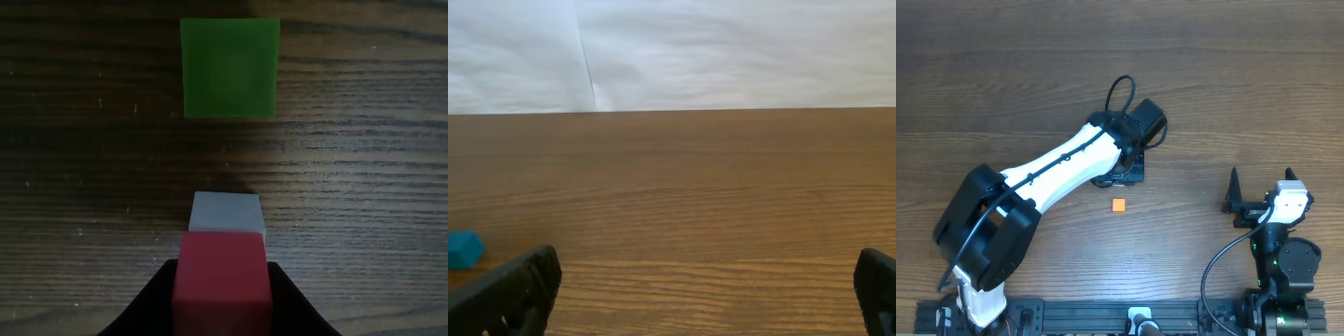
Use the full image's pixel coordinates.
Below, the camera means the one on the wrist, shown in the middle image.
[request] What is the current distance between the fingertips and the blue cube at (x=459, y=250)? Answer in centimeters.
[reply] That's about 31.6 centimeters.
